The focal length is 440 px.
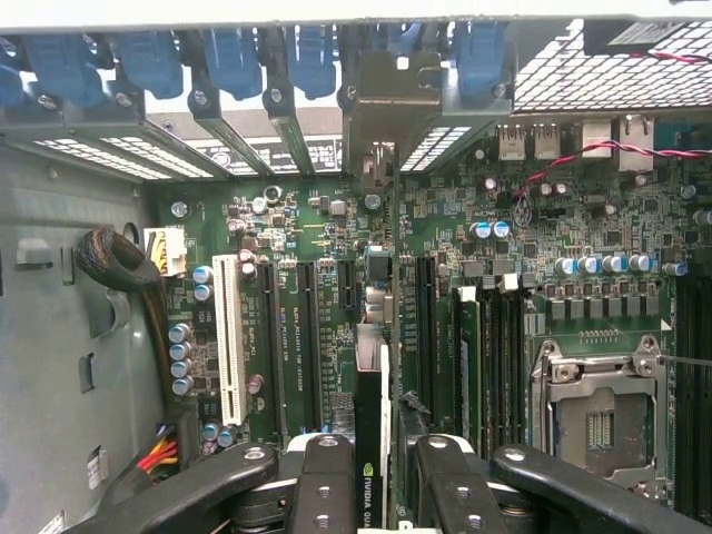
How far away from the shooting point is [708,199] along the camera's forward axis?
0.235m

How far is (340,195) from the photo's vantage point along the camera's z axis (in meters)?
0.229

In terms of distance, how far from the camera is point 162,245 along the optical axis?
0.204m

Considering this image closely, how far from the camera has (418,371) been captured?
23.1 cm

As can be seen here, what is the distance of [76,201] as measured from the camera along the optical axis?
16.7cm

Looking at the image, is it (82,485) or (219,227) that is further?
(219,227)

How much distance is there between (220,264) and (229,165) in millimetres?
51

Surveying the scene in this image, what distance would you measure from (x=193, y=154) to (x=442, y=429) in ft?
0.598

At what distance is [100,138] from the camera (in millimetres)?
131

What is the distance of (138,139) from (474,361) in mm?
175

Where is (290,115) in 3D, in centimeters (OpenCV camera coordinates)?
(-1.8, -4.3, 12.1)

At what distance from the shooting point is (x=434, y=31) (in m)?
0.112

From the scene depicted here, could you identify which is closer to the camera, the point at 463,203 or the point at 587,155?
the point at 587,155

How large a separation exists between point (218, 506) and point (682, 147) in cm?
27.0

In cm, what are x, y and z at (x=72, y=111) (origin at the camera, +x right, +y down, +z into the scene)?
(-7.6, -4.3, 11.7)

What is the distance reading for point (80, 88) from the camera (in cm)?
10.8

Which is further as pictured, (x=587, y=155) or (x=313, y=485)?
(x=587, y=155)
